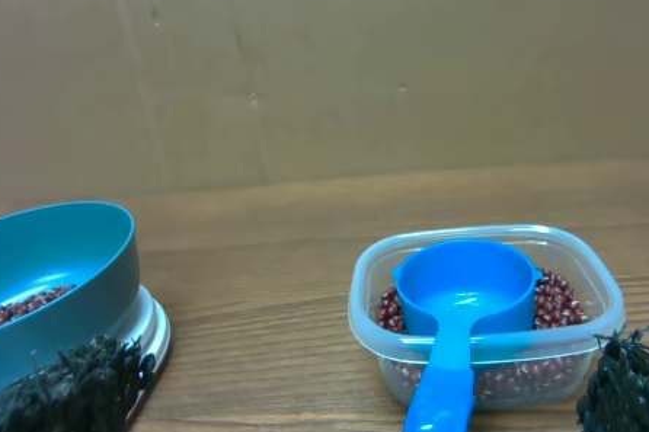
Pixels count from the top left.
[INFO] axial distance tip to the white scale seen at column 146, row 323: 20 centimetres.
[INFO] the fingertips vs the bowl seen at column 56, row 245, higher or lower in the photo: Lower.
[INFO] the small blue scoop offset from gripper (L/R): Right 7 centimetres.
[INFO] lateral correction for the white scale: Left 17 centimetres.
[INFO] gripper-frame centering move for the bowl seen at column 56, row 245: Left 26 centimetres / down 13 centimetres.
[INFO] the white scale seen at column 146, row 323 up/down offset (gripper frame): Down 16 centimetres.
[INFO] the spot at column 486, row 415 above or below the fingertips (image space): Below.
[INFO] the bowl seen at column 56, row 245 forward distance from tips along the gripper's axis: 26 centimetres.
